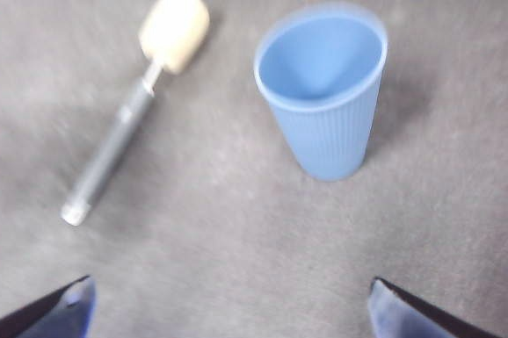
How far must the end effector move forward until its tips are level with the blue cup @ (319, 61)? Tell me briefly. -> Roughly 20 centimetres ahead of the tips.
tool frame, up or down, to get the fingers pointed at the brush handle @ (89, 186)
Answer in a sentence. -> The gripper should go down.
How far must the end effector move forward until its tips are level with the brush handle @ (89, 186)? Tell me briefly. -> Roughly 26 centimetres ahead of the tips.
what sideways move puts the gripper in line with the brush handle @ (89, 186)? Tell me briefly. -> Maybe 14 centimetres left.
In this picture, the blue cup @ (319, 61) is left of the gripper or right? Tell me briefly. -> Right for the blue cup @ (319, 61).
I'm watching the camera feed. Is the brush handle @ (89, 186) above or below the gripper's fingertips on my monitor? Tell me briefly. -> In the picture, the brush handle @ (89, 186) is above the gripper's fingertips.
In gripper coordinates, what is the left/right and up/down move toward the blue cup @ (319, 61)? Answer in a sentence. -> Shift 6 centimetres right and 7 centimetres up.
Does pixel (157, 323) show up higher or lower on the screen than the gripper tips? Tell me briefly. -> In the image, pixel (157, 323) appears lower than the gripper tips.
